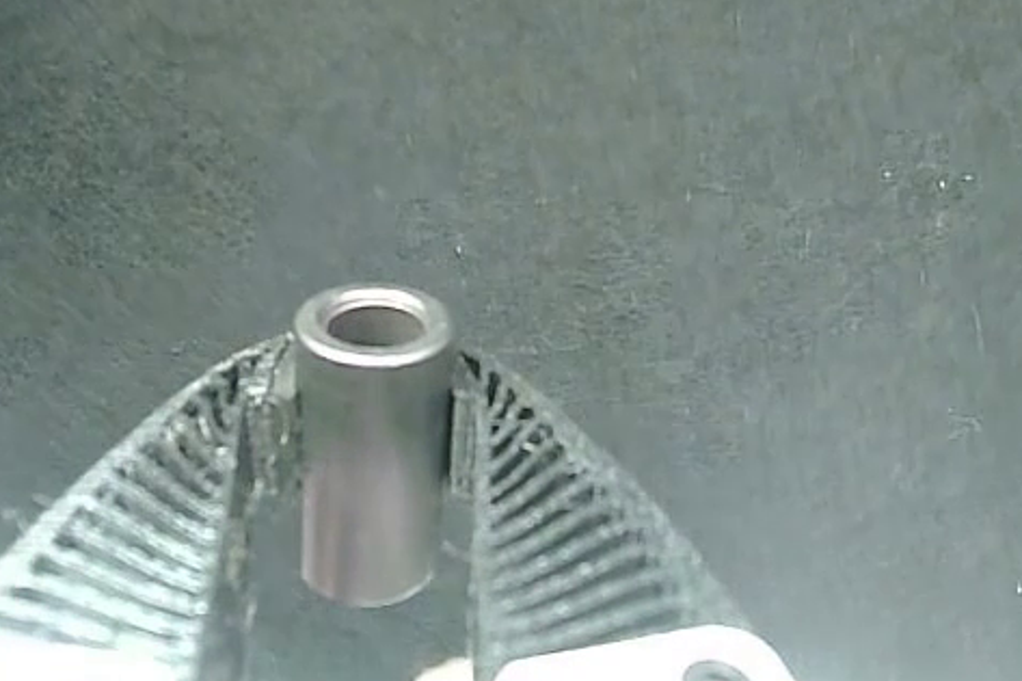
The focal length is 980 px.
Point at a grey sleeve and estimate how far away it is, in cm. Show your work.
Pixel: (370, 452)
Edges: (375, 285), (388, 603)
Size in the image = √((388 - 375)² + (603 - 285)²) = 318 px
Actual size ≈ 4.3 cm
Depth = focal length × actual size / size in the image = 980 × 4.3 / 318 = 13.3 cm
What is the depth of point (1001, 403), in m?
0.22
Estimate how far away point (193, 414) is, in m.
0.11
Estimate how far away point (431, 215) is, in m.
0.23
